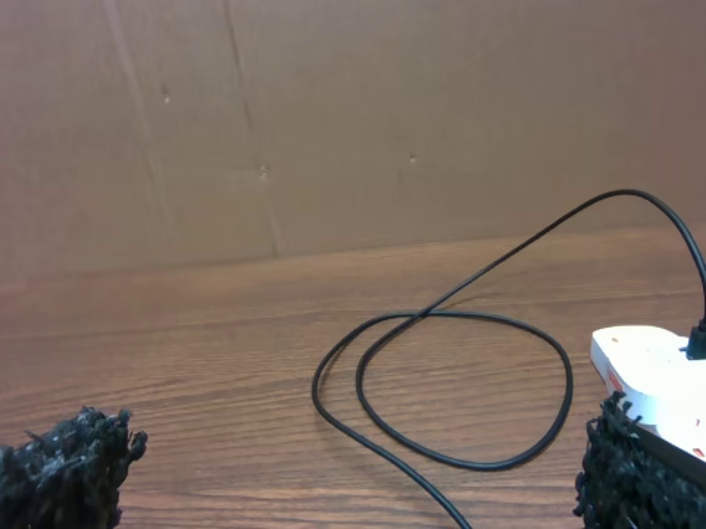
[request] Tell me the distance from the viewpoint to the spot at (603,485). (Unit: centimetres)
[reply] 9 centimetres.
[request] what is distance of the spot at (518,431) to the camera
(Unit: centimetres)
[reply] 33 centimetres.
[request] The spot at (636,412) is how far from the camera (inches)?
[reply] 11 inches.
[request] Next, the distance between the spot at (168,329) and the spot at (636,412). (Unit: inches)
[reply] 18 inches.
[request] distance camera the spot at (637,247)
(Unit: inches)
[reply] 21 inches.
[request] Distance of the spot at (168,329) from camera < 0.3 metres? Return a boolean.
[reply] False
